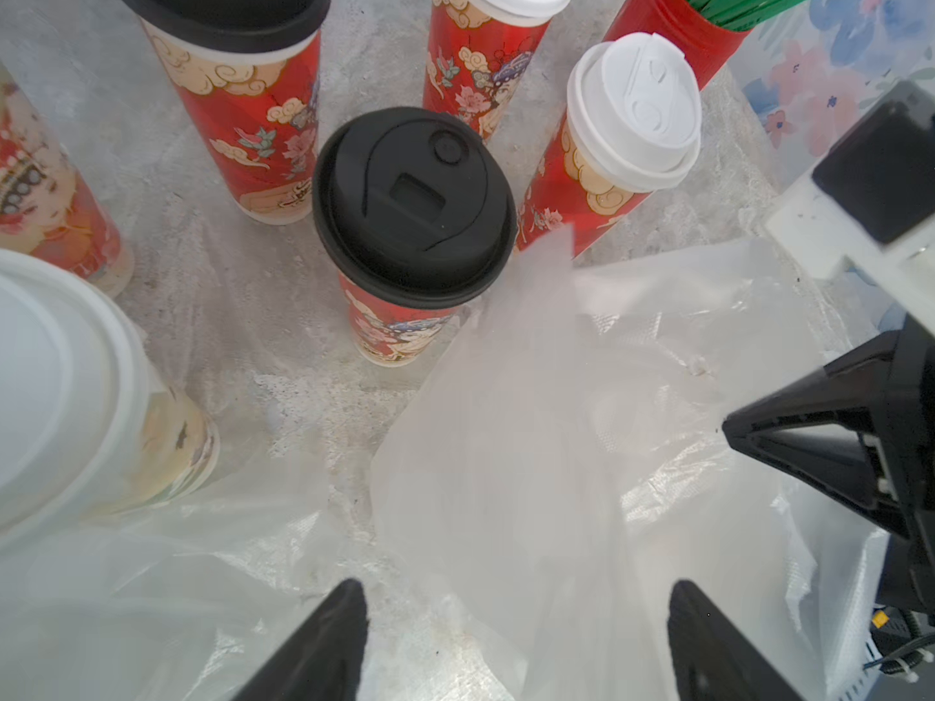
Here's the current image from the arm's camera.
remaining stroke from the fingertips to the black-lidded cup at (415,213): 119mm
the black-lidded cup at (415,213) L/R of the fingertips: Left
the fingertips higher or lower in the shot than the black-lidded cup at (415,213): Lower
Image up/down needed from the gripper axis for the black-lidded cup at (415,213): Up
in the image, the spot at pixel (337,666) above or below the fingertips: Below
